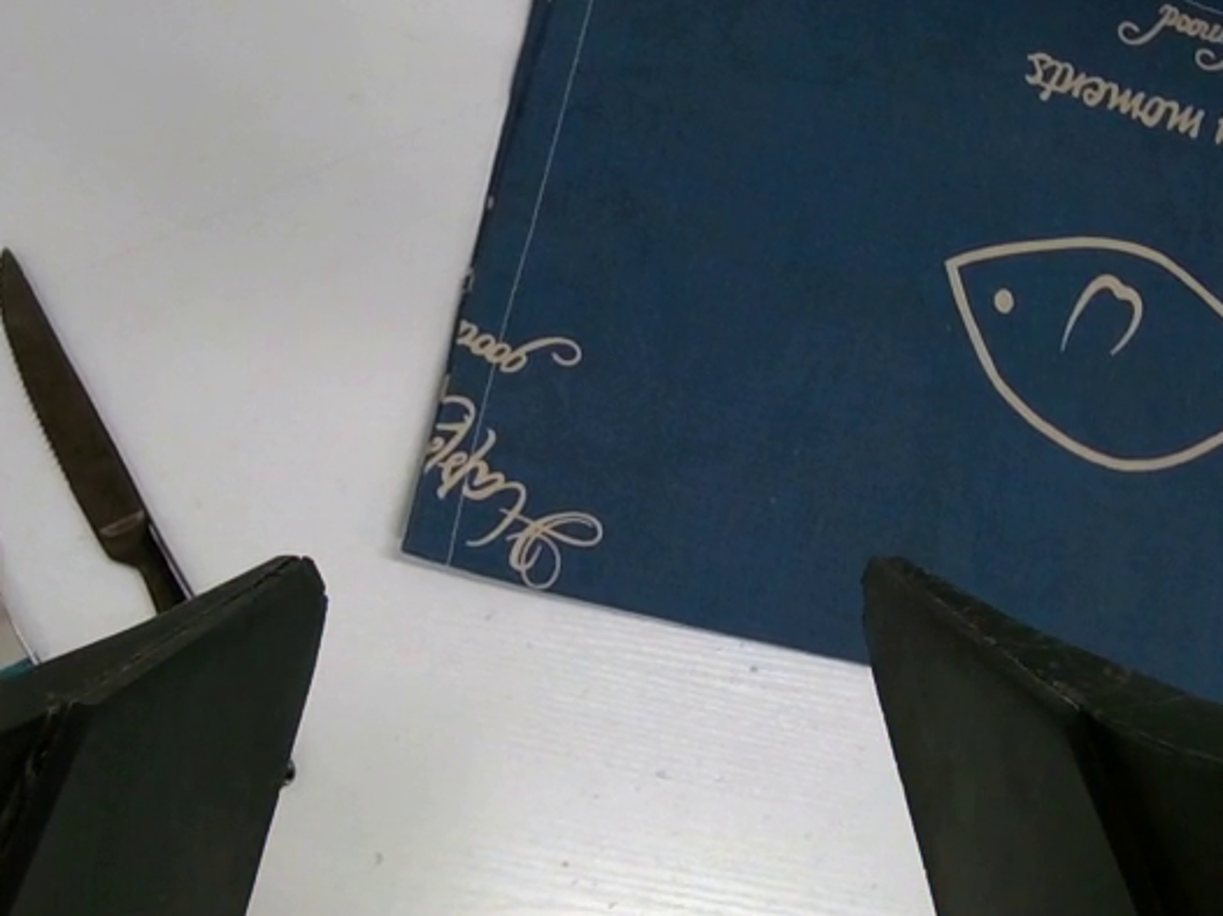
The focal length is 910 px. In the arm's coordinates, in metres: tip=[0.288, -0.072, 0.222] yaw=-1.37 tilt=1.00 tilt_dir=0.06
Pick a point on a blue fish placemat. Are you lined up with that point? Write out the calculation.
Blue fish placemat: at (854, 252)
Spot straight below the gripper: (495, 569)
Error right in the picture: about 0.152 m
Error up in the picture: about 0.136 m
Picture right, in the arm's axes = (cos(yaw), sin(yaw)) = (cos(-1.37), sin(-1.37)) = (0.199, -0.980)
Picture up, in the arm's axes = (-sin(yaw), cos(yaw)) = (0.980, 0.199)
Move = error right * picture right + error up * picture up = 0.152 * (0.199, -0.980) + 0.136 * (0.980, 0.199) = (0.164, -0.122) m
New position = tip + move = (0.288, -0.072) + (0.164, -0.122) = (0.452, -0.194) m
Distance to move = sqrt(0.164^2 + (-0.122)^2) = 0.204 m
Lined up (within 0.02 m)? 0.204 >= 0.02, so no
